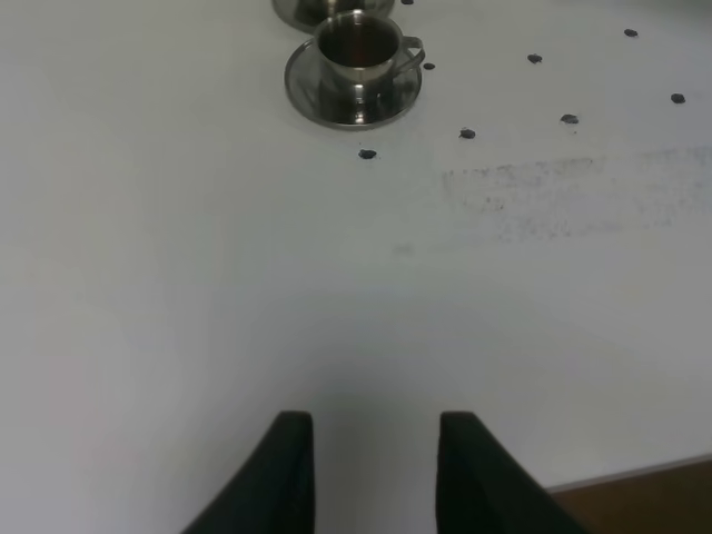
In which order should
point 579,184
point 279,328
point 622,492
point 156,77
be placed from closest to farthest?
point 622,492 → point 279,328 → point 579,184 → point 156,77

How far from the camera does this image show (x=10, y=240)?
44.8cm

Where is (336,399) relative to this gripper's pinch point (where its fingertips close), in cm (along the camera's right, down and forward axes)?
(-1.8, 4.2, 25.5)

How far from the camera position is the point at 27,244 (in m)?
0.446

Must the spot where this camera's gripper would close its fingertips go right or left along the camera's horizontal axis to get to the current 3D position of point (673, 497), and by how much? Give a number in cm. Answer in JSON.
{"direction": "right", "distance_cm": 15.0}

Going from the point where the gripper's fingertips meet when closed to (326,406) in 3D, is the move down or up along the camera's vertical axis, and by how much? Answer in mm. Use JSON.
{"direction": "down", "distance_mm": 45}

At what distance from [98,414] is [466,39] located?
0.412 meters

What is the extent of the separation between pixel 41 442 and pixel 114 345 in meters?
0.065

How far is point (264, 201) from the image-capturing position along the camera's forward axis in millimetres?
467

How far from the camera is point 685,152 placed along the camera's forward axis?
0.494 meters

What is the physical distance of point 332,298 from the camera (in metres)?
0.420

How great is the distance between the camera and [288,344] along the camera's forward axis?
0.400 metres

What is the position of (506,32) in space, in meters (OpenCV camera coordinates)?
(0.123, -0.203, 0.578)

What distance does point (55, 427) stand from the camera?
14.51 inches

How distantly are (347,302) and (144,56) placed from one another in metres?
0.294

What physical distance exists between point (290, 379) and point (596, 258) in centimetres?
21.1

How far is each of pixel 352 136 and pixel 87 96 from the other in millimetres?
211

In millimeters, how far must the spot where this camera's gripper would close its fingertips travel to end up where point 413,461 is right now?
245

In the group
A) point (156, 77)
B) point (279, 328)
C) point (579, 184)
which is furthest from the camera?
point (156, 77)

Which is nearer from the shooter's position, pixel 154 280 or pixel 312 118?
pixel 154 280

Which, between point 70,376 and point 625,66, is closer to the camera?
point 70,376

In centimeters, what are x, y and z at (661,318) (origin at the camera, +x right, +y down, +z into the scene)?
(17.9, 2.8, 40.7)

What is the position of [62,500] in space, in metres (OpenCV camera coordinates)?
(-0.151, 0.116, 0.345)

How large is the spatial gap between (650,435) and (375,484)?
0.487 ft

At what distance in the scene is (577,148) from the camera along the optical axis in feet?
1.632

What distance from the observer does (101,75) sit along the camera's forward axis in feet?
1.786
